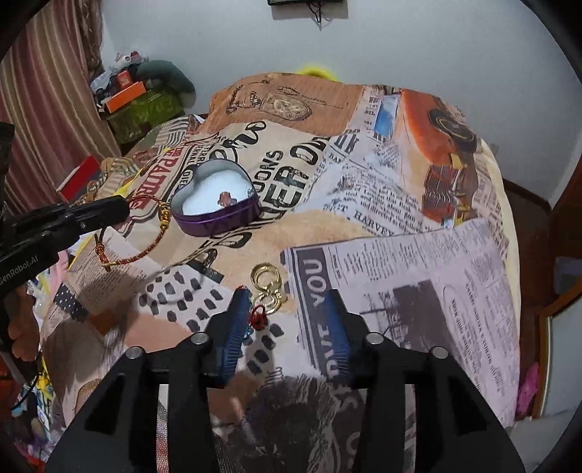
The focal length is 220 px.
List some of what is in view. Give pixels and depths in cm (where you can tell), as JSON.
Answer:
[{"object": "bedspread", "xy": [400, 255], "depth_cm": 20.6}, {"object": "bracelet", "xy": [146, 233]}, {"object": "small red charm", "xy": [259, 320], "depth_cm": 15.1}, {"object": "tin", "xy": [218, 218], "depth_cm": 23.2}]

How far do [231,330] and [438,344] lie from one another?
17.7 centimetres

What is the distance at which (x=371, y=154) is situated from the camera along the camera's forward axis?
33.3cm

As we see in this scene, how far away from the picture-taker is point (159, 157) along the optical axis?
0.339m

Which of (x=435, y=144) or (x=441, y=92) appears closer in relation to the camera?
(x=435, y=144)

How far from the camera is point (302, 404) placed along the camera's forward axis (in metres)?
0.109

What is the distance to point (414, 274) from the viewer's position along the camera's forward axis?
19.3cm

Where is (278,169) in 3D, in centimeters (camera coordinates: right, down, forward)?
(-0.7, -9.5, 28.7)

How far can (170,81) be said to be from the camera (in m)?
1.133

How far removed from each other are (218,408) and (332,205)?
0.202 metres

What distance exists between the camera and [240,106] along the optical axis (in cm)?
48.0

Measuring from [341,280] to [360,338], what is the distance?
0.334 ft

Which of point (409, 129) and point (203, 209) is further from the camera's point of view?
point (409, 129)

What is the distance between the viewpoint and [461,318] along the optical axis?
0.163m

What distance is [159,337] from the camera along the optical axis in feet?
0.444

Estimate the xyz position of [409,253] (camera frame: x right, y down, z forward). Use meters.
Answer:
(0.131, 0.013, 0.208)

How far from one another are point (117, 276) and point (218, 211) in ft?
0.457

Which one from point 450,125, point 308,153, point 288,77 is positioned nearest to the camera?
point 308,153
